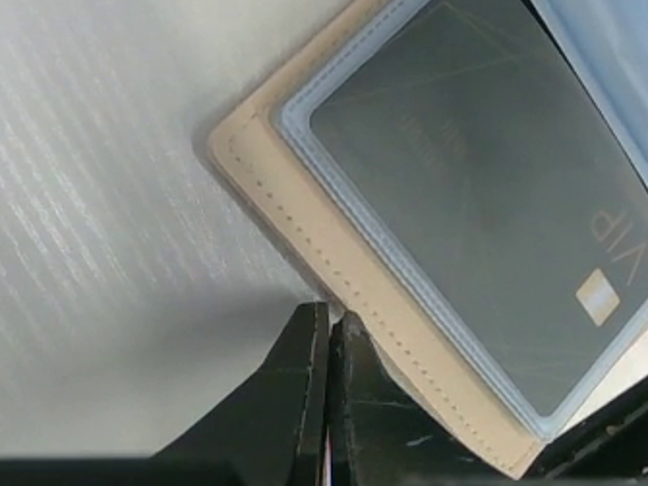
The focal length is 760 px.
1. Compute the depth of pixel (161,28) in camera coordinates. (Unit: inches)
Looks like 5in.
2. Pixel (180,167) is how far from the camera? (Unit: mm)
It's 138mm away.
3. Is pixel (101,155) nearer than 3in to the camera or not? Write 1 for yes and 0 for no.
0
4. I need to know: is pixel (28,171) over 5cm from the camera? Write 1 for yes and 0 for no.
1
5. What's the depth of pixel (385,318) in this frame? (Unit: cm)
Roughly 15cm from the viewpoint.
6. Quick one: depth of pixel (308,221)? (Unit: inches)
6in from the camera.
